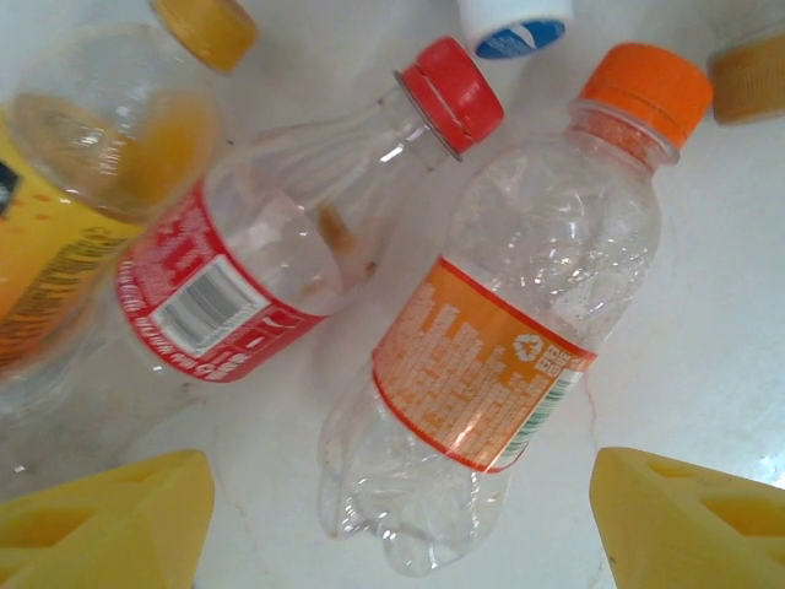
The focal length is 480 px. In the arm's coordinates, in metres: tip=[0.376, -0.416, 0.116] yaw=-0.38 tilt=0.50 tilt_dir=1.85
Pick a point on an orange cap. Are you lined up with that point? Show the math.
Orange cap: pixel (644, 80)
Going straight down, the gripper lands at: (439, 424)
Offset right in the image ~ 0.048 m
Offset up in the image ~ 0.084 m
Image right, in the arm's axes = (cos(yaw), sin(yaw)) = (cos(-0.38), sin(-0.38)) = (0.929, -0.371)
Image up, in the arm's axes = (-sin(yaw), cos(yaw)) = (0.371, 0.929)
Move = offset right * image right + offset up * image up = 0.048 * (0.929, -0.371) + 0.084 * (0.371, 0.929) = (0.076, 0.060) m
Target = tip + move = (0.376, -0.416) + (0.076, 0.060) = (0.452, -0.356) m
Length of the move = sqrt(0.076**2 + 0.060**2) = 0.097 m
Lined up (within 0.02 m)? 0.097 >= 0.02, so no
